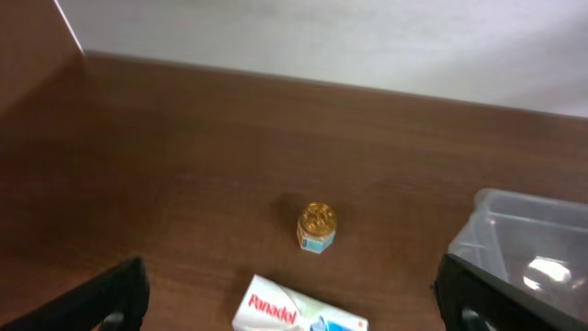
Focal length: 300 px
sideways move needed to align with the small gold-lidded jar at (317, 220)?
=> right by 25 mm
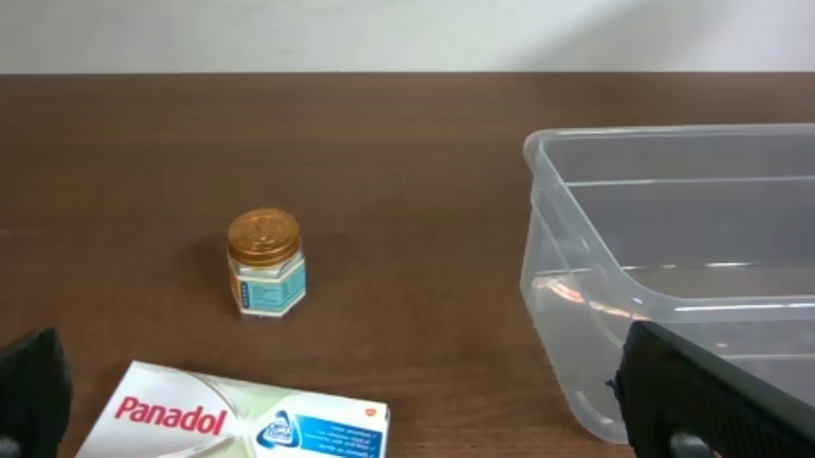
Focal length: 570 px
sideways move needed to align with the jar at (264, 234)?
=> left by 45 mm
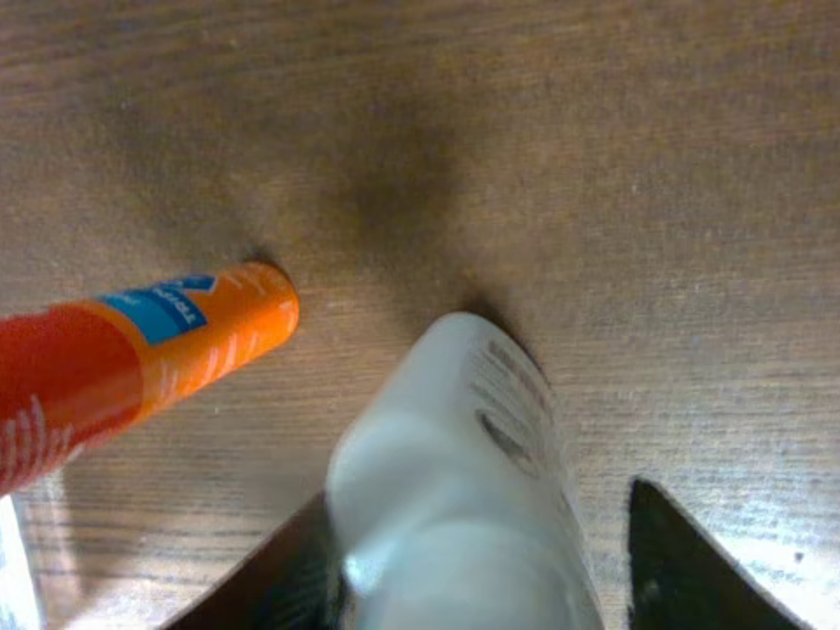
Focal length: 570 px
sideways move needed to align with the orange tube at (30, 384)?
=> left by 66 mm
